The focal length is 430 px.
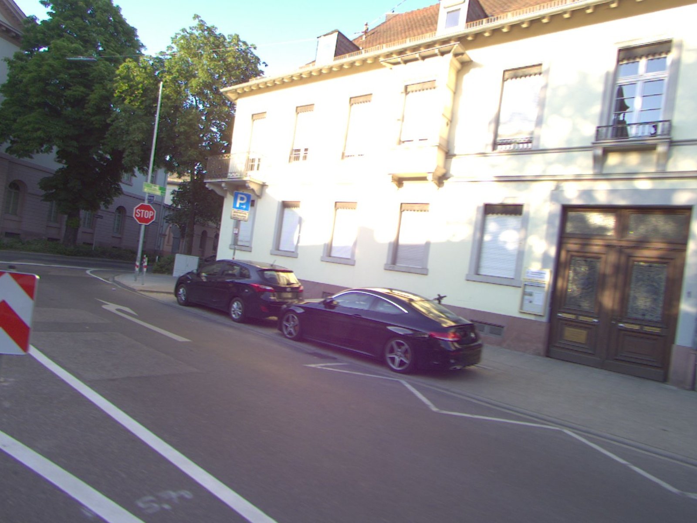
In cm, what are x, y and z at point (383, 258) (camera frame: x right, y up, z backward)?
(110, 7, -1371)

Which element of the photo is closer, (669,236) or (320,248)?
(669,236)

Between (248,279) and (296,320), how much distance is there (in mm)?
2119

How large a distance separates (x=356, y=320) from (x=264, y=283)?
10.5 ft

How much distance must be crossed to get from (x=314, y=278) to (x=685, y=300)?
34.1 feet

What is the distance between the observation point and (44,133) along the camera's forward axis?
914 inches

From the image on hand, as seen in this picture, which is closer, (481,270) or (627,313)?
(627,313)

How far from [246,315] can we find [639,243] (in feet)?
30.5

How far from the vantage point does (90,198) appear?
2740 centimetres

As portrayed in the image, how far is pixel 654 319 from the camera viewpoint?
9.47 m

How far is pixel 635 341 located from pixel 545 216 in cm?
340

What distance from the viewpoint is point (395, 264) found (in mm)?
13555

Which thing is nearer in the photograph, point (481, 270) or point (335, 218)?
point (481, 270)

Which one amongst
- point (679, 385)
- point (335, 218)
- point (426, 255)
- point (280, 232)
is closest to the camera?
point (679, 385)

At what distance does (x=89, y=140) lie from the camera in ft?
83.5

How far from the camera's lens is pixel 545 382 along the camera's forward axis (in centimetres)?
796

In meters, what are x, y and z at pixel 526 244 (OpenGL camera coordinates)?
(4.55, 0.42, -11.08)

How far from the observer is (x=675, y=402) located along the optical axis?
7607 millimetres

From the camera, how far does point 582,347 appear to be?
10269mm

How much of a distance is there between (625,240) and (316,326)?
731 cm

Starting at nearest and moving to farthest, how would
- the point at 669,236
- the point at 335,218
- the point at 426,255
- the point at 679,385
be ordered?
the point at 679,385 → the point at 669,236 → the point at 426,255 → the point at 335,218

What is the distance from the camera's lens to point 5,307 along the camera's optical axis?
4.01 m

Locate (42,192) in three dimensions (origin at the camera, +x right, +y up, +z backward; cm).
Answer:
(-2261, 488, -3155)
